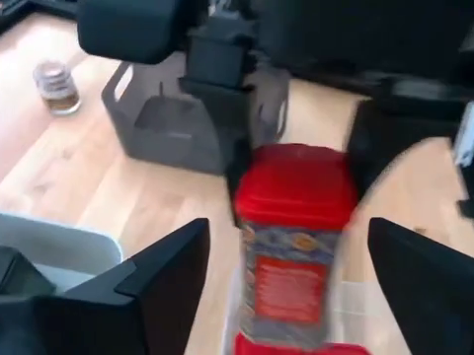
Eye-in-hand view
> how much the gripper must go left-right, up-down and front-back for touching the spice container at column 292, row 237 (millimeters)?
3mm to the right, 7mm down, 11mm forward
